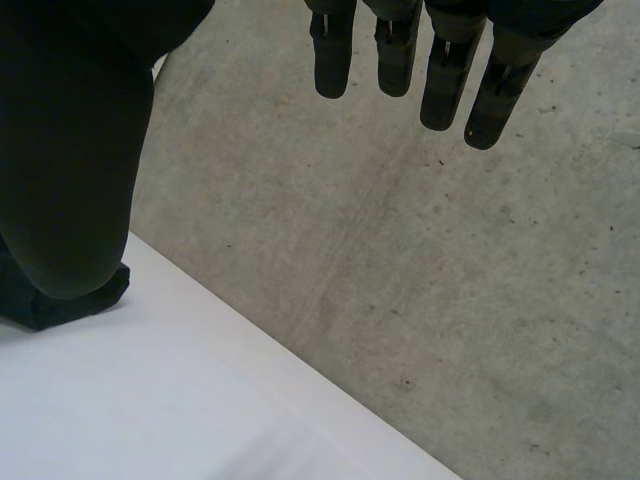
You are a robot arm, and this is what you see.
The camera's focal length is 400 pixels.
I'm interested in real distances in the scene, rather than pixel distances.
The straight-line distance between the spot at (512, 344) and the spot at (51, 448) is 23.3 inches.
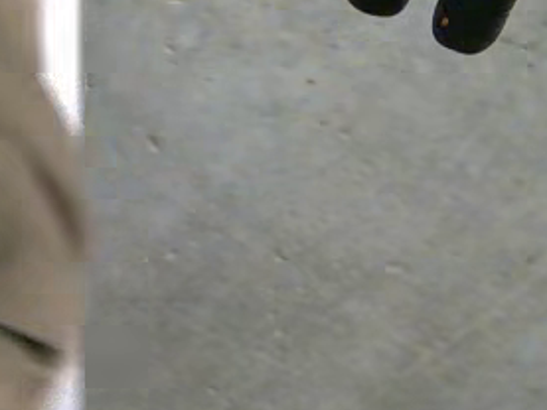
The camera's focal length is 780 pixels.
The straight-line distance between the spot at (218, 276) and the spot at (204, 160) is 4.8 inches.
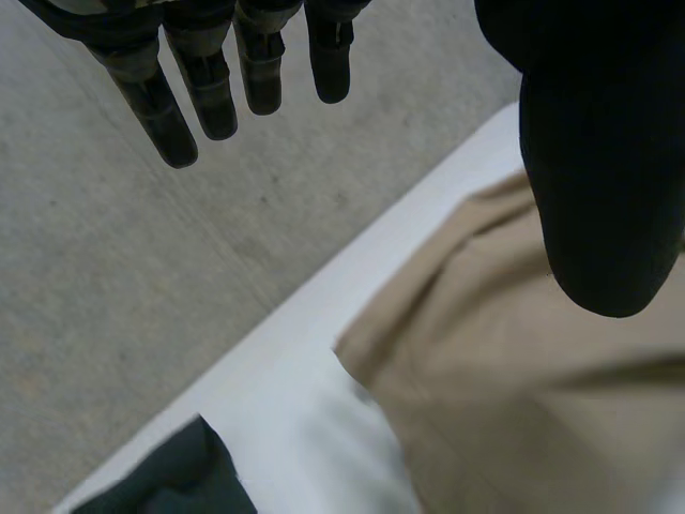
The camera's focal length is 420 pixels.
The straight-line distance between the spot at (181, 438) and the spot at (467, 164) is 22.8 inches.
